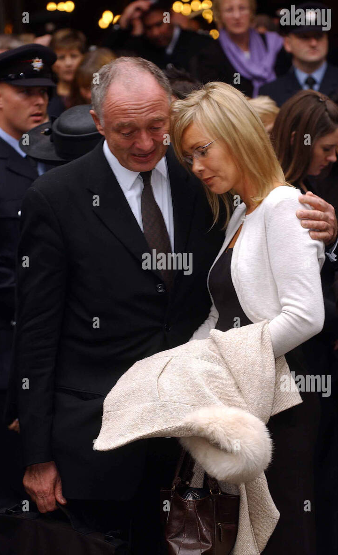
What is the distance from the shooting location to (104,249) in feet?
10.4

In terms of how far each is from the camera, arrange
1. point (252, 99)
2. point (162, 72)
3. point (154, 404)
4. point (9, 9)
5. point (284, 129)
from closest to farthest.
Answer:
point (154, 404), point (162, 72), point (284, 129), point (252, 99), point (9, 9)

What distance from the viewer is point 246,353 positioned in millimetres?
2827

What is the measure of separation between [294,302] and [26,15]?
2.63m

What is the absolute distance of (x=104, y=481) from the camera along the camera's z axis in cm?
309

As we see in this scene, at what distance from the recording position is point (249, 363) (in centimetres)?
282

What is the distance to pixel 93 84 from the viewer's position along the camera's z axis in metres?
3.34

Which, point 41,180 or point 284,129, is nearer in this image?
point 41,180

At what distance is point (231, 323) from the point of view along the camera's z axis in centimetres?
308

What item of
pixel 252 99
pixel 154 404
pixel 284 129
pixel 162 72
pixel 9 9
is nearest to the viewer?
pixel 154 404

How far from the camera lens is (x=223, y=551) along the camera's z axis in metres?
2.88

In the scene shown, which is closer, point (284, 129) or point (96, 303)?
point (96, 303)

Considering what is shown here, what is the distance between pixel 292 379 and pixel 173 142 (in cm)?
91

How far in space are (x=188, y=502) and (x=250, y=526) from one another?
233 millimetres

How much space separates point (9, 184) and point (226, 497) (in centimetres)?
201

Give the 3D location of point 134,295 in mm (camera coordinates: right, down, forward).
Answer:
(-120, 61, 3160)

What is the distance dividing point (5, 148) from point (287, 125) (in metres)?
1.36

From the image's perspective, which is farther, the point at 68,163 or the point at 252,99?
the point at 252,99

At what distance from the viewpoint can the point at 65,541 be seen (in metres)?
3.09

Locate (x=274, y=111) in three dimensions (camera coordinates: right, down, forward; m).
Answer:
(0.54, -0.84, 4.64)

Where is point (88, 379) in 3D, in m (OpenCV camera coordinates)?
(-0.28, 0.36, 3.19)

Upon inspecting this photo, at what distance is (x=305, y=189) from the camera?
13.1 ft

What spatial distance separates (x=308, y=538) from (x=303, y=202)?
3.68 ft
